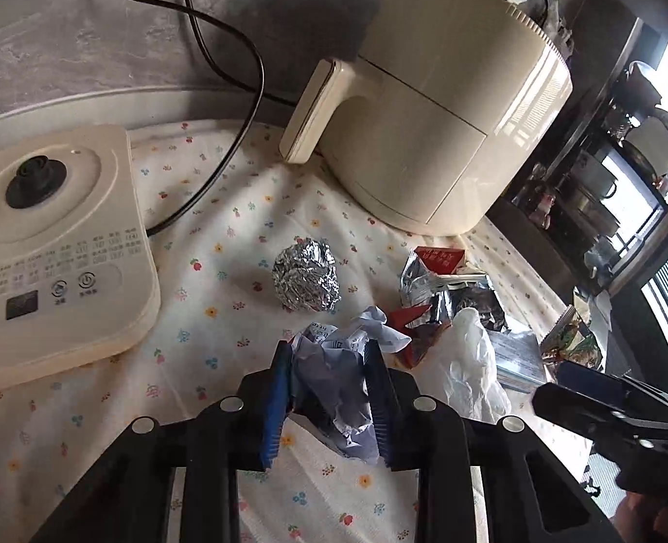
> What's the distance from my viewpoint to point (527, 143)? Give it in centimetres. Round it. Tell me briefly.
In camera coordinates, point (527, 143) has a depth of 25 cm.
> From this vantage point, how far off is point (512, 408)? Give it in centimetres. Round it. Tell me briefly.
The z-distance from the camera to point (512, 408) is 21 cm.
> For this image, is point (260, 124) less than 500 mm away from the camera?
Yes.
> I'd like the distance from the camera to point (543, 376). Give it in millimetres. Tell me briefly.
The estimated depth of point (543, 376) from the camera is 221 mm.
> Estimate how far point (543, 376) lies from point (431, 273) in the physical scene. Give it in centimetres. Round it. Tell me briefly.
In the real scene, point (431, 273) and point (543, 376) are separated by 16 cm, point to point.
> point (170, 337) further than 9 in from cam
No.
